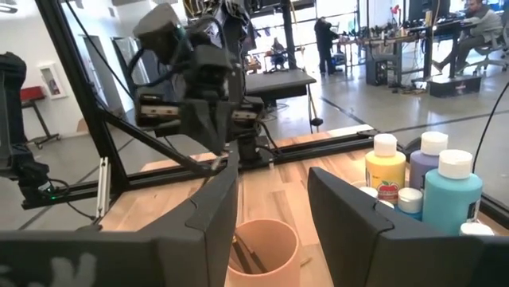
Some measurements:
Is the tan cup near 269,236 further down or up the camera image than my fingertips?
down
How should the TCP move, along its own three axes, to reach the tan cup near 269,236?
right by 0.3 inches, then down by 5.5 inches, then forward by 5.4 inches
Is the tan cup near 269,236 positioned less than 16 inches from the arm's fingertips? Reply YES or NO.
YES
